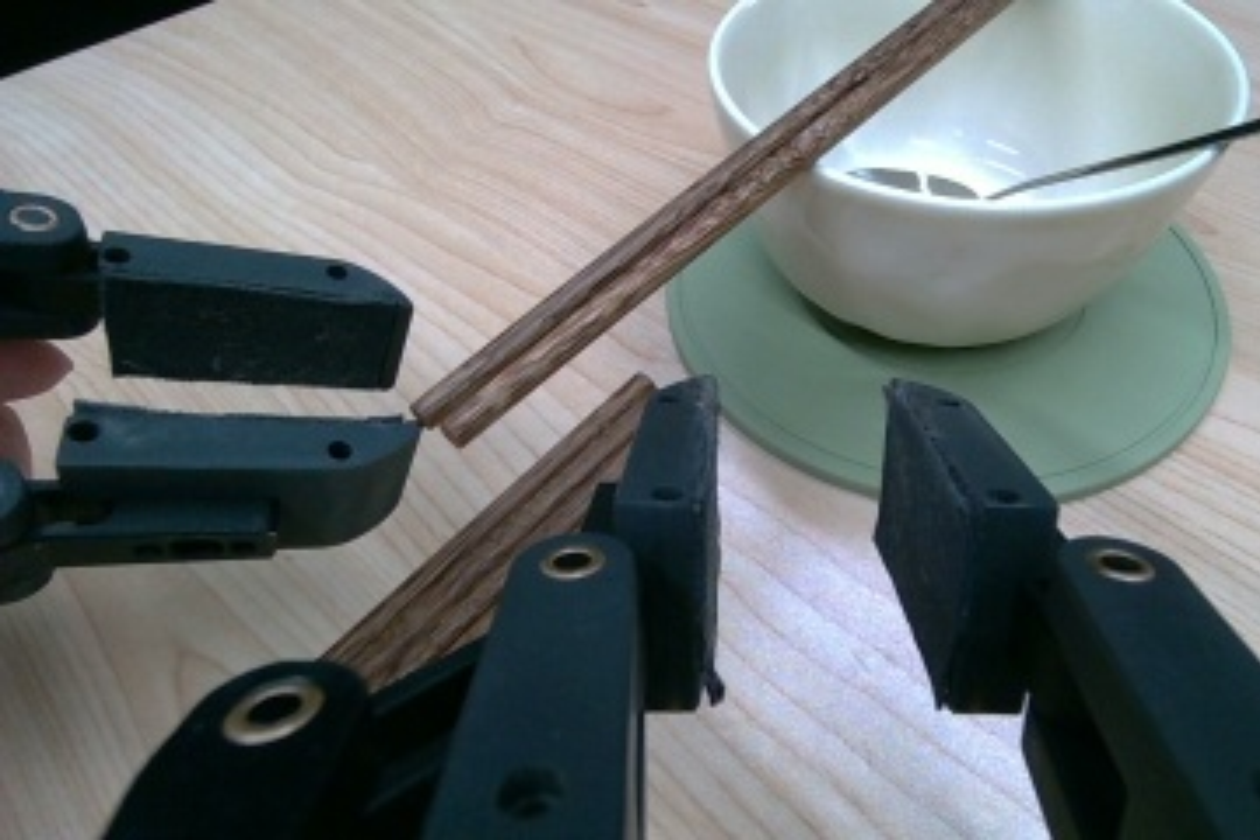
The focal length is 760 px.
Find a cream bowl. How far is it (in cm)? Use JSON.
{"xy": [1090, 78], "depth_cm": 20.8}
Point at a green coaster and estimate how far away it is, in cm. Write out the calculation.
Pixel: (1093, 393)
Opposite edges: (683, 358), (1221, 367)
Size in pixels = sqrt((1221 - 683)**2 + (367 - 358)**2) = 538 px
Physical size ~ 14.4 cm
Depth = focal length * physical size / size in pixels = 760 * 14.4 / 538 = 20.3 cm
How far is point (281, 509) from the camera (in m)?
0.107
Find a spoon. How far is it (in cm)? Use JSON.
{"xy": [1191, 145], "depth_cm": 15.1}
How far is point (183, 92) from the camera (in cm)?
32.0
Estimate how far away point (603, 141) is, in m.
0.284
